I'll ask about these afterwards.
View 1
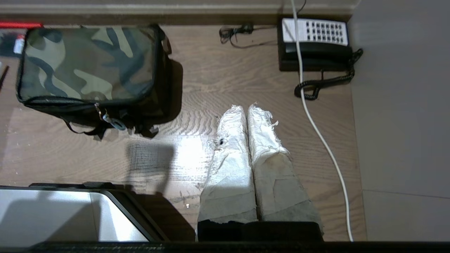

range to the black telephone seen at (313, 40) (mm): 666
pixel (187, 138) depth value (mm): 665
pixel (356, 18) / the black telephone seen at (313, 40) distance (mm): 137
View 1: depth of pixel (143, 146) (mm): 662
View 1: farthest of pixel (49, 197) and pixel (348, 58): pixel (348, 58)
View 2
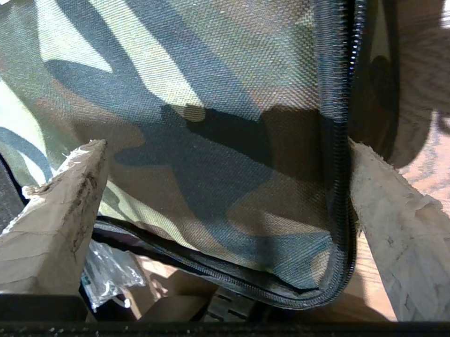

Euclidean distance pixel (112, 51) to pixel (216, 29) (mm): 54
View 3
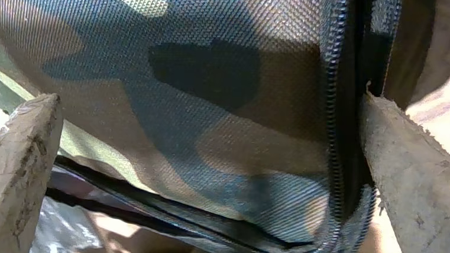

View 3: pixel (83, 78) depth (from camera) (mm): 149
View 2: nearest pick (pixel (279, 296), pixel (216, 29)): pixel (216, 29)
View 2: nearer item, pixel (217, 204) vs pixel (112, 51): pixel (112, 51)
